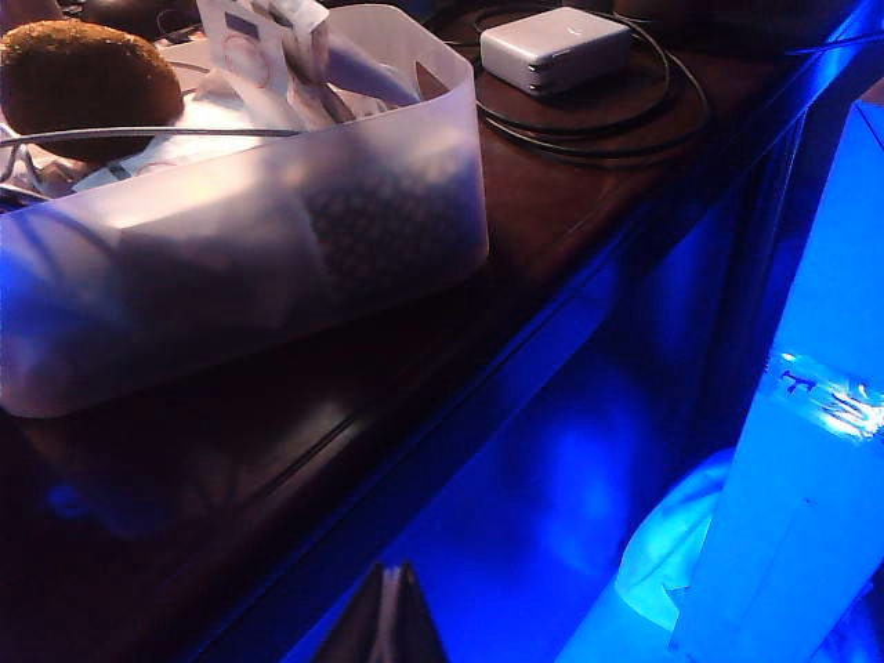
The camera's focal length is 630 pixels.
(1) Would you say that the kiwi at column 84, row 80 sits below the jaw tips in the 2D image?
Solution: no
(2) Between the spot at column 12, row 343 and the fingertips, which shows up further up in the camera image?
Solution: the spot at column 12, row 343
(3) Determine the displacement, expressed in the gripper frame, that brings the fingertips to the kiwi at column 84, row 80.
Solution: left by 0.145 m, up by 0.034 m, forward by 0.208 m
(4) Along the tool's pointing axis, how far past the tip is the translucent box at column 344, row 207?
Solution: approx. 0.166 m
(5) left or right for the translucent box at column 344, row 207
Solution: left
